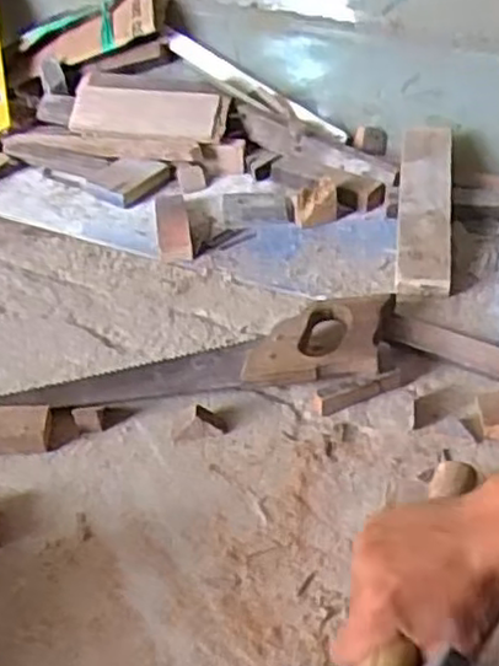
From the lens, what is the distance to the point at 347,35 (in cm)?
96.1

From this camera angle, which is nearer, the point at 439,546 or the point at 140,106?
the point at 439,546

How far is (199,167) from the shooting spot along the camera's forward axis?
93.8 cm

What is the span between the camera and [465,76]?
910 mm

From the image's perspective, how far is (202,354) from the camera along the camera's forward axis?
0.728 m

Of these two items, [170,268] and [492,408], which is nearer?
[492,408]

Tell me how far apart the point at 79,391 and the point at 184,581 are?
0.686 feet

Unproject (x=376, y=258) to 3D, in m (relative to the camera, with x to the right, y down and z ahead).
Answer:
(0.127, -0.072, 0.827)

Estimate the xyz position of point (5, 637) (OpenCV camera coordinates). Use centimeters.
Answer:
(-16.7, 20.8, 54.8)

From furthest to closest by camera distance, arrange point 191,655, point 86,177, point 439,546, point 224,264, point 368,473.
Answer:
1. point 86,177
2. point 224,264
3. point 368,473
4. point 191,655
5. point 439,546

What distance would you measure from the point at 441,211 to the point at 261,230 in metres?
0.183

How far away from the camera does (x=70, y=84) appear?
1.029 meters

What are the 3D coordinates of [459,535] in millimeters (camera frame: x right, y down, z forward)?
(110, 106, 422)

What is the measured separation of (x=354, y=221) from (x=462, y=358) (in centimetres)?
22.0

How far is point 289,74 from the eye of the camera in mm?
972

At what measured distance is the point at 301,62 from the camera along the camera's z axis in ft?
3.186

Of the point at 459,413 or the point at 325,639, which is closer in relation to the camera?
the point at 325,639

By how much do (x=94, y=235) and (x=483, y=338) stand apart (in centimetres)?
41.7

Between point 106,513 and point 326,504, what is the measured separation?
0.551 feet

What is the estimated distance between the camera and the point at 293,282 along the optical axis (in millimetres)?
807

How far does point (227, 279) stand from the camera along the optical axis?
815 millimetres

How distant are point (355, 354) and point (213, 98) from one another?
402mm

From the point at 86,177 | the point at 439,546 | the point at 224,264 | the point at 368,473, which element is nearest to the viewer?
the point at 439,546
